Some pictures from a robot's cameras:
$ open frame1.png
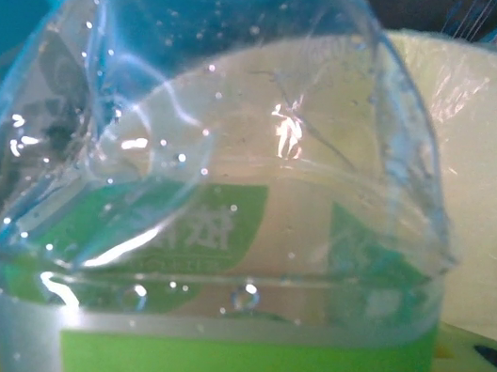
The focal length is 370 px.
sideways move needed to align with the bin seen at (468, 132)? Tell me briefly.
For the bin seen at (468, 132): 12.0 cm right.
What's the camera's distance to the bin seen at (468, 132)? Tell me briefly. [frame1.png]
Roughly 16.9 cm.
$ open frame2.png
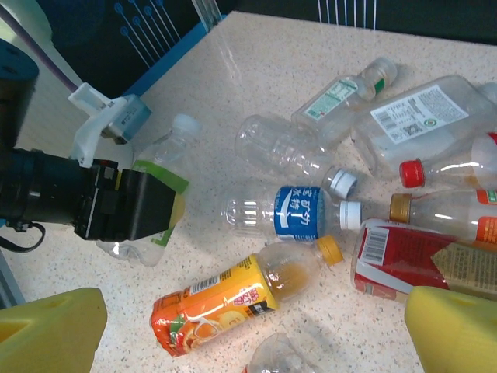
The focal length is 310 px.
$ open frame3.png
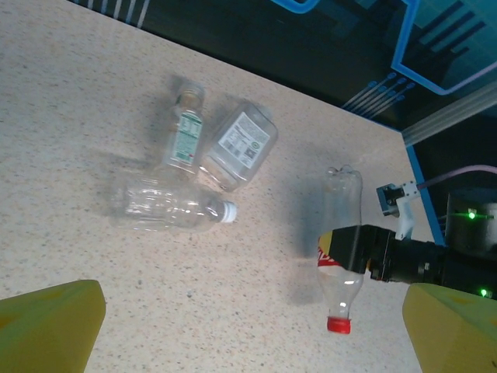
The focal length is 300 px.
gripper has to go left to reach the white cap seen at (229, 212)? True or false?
true
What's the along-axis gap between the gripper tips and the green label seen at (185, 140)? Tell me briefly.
Roughly 30.8 cm.
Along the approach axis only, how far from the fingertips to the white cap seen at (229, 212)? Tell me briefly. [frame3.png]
The white cap seen at (229, 212) is 28.5 cm ahead.
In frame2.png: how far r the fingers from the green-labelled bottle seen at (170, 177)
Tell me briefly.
Roughly 23.0 cm.
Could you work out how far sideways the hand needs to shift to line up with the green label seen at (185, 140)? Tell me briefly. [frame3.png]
My estimate is 8.9 cm left.
